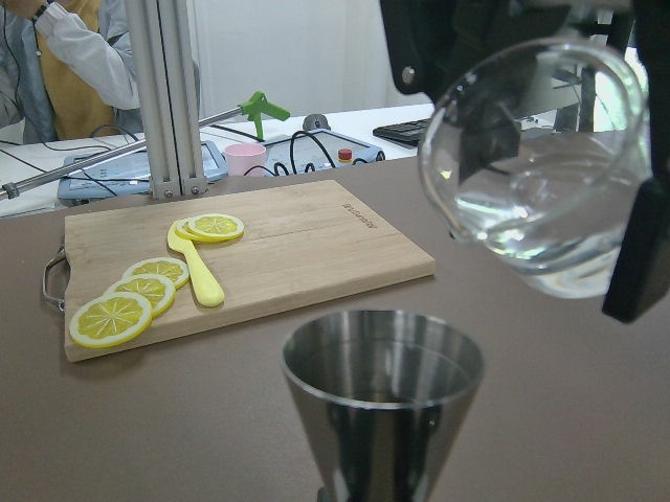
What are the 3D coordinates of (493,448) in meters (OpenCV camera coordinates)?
(0.099, 0.123, 0.306)

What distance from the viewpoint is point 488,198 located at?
125 millimetres

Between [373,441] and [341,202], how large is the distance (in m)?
0.51

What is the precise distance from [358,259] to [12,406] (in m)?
0.30

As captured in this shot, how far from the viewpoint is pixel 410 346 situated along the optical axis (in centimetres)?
12.8

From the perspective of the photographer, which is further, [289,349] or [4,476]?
[4,476]

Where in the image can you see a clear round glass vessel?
(534,166)

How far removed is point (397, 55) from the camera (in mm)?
162

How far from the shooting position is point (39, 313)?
413 mm

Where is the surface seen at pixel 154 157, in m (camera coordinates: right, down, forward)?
(-0.221, -0.118, 0.593)

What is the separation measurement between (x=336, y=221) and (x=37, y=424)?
1.115 feet

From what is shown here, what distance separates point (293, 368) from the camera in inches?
4.70

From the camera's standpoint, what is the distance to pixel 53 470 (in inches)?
11.14

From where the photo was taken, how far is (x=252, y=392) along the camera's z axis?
0.34 meters

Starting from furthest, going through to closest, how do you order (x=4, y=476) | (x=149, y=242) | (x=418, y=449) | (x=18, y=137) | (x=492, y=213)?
(x=18, y=137)
(x=149, y=242)
(x=4, y=476)
(x=492, y=213)
(x=418, y=449)

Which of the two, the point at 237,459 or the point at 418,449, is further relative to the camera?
the point at 237,459

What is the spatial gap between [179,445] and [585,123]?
28.5cm

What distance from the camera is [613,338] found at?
0.41 m
